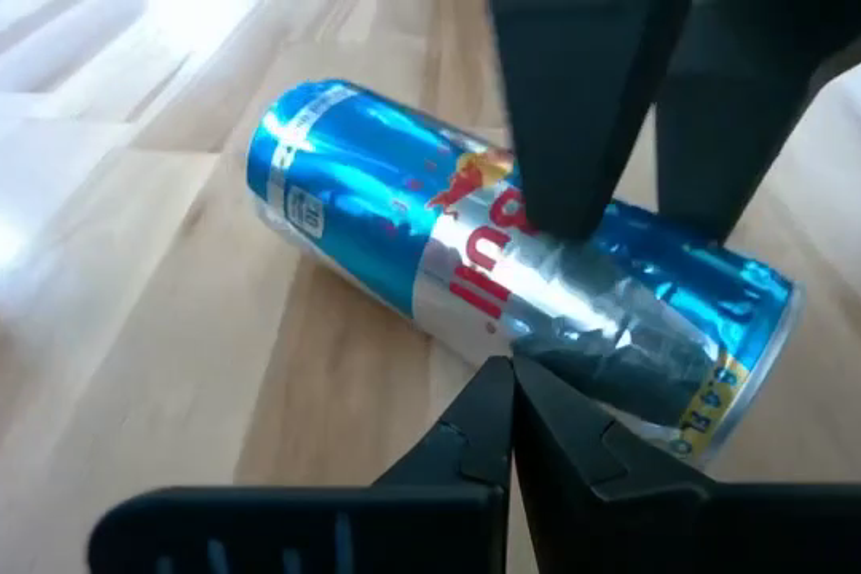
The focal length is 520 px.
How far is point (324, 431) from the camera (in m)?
0.131
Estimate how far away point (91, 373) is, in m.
0.138
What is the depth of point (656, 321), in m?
0.096
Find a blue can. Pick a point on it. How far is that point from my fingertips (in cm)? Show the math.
Where the fingertips would meet: pixel (513, 382), depth ≈ 11.0 cm
Blue can: pixel (644, 311), depth ≈ 9.7 cm
Forward = object depth − fingertip depth = 9.7 − 11.0 = -1.3 cm
Right of the fingertips ≈ 2.4 cm
Down from the fingertips ≈ -1.5 cm
Straight-line distance = √(forward² + right² + down²) = √((-1.3)² + 2.4² + (-1.5)²) = 3.1 cm
